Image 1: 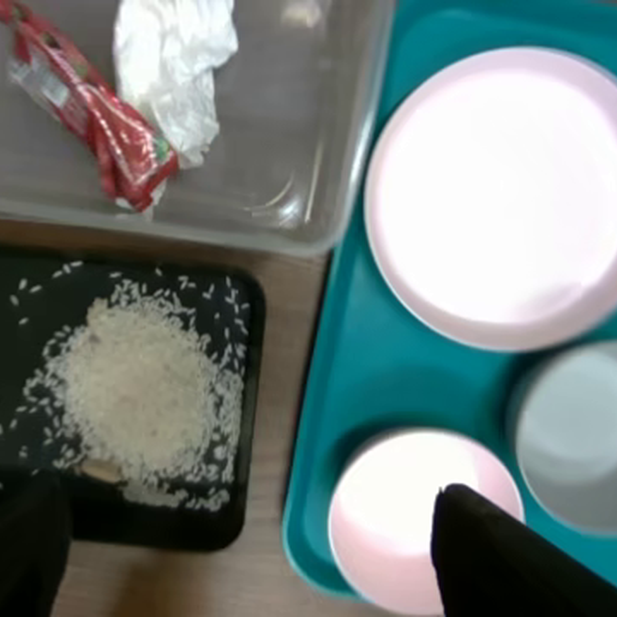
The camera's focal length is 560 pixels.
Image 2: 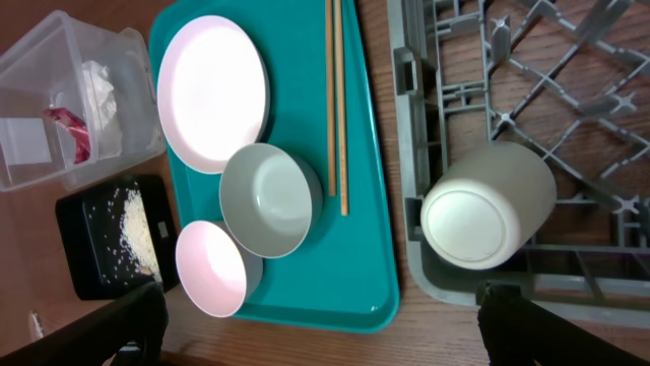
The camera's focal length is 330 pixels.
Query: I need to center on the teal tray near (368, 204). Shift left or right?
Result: My answer: right.
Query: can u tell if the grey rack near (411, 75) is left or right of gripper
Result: Right.
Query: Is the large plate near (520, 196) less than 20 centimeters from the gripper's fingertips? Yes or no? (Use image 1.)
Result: no
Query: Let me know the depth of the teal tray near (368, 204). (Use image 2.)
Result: Close to 33.4 centimeters.
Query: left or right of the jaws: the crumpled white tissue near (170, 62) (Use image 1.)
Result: Left for the crumpled white tissue near (170, 62).
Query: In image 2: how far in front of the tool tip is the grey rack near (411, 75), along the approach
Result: Estimated 15.8 centimeters.
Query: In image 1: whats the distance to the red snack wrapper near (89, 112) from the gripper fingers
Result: 27.4 centimeters away.
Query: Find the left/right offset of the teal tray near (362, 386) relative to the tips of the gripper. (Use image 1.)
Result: Around 7.5 centimeters to the right.
